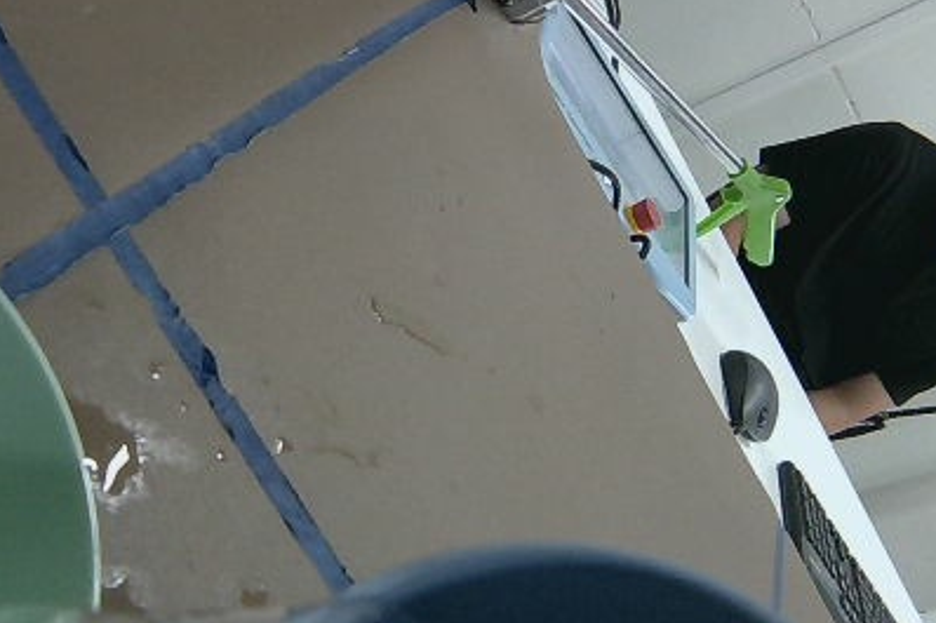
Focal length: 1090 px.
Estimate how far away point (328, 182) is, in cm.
39.0
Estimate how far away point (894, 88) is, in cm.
240.4
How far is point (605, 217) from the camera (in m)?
0.644
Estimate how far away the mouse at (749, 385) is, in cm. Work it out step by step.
Physical size ≈ 9.0 cm
Opposite edges: (746, 354), (756, 440)
Size in the image = sqrt((756 - 746)^2 + (440 - 354)^2) = 87 px
Distance = focal length * physical size / size in the image = 1090 * 9.0 / 87 = 112.8 cm
